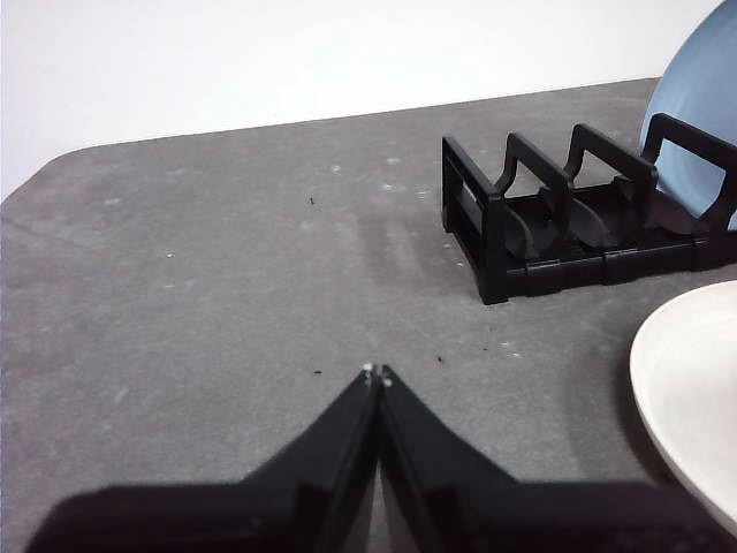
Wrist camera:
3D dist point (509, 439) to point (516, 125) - 48.8 cm.
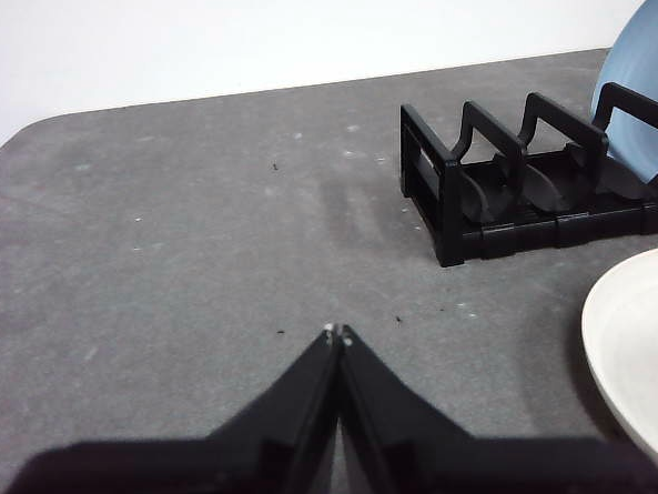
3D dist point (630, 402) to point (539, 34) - 66.4 cm.
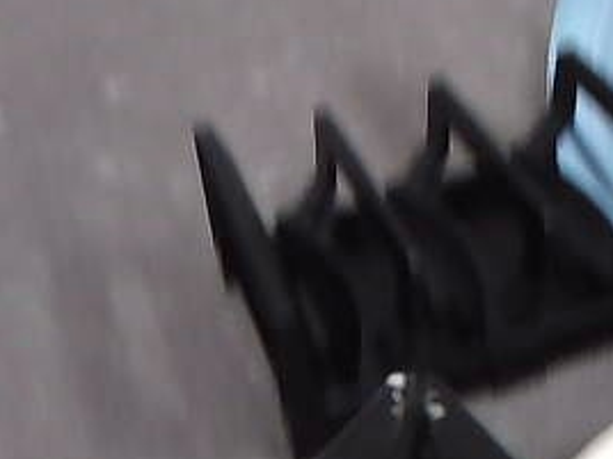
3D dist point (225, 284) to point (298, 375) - 11.7 cm.
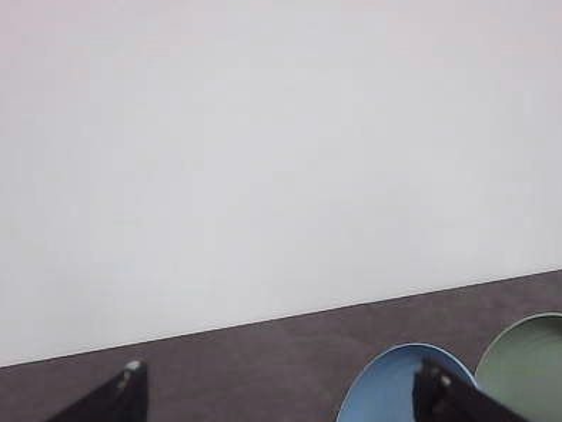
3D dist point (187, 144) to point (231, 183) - 8.1 cm.
